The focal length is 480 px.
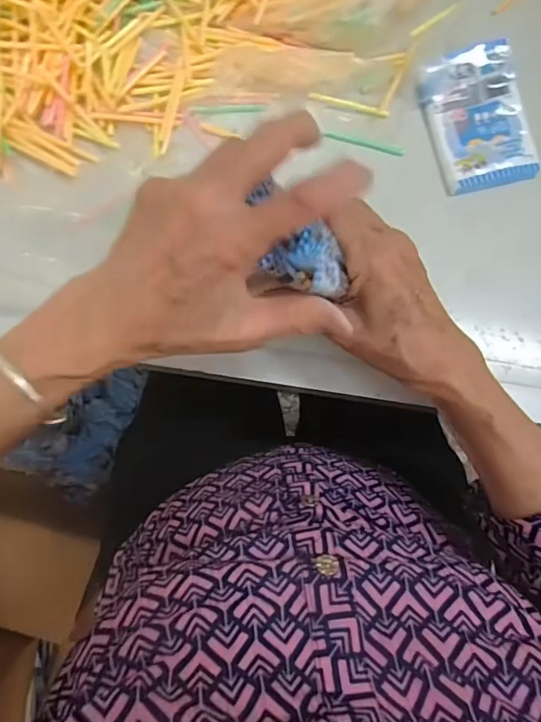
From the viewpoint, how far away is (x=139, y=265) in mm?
222

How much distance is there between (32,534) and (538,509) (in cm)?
61.5

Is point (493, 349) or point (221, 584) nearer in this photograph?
point (221, 584)

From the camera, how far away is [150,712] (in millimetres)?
199

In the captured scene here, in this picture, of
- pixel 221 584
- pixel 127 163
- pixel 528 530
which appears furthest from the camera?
pixel 127 163

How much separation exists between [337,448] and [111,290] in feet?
1.242

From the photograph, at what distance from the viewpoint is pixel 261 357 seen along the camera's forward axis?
33.9 centimetres

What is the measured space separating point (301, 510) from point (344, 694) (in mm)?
124

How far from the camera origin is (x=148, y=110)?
0.358 meters

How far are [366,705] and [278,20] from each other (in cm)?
42.6

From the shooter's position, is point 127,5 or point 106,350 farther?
point 127,5

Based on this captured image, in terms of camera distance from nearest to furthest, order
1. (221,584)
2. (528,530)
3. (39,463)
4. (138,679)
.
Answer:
(138,679)
(221,584)
(528,530)
(39,463)

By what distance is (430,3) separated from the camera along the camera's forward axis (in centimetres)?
36.3

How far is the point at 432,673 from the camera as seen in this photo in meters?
0.225

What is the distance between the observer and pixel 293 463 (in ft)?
1.266

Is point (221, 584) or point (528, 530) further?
point (528, 530)

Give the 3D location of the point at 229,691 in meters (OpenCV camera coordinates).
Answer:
(-0.018, 0.141, 0.211)

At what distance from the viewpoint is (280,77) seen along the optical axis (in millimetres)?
349

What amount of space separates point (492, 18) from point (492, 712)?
46.4 cm

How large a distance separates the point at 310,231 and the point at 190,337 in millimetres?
78

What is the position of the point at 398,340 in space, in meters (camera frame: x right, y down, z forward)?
(0.069, -0.011, 0.259)

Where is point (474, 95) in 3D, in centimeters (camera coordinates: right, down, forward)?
(15.5, -20.2, 36.2)

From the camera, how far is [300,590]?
9.87 inches
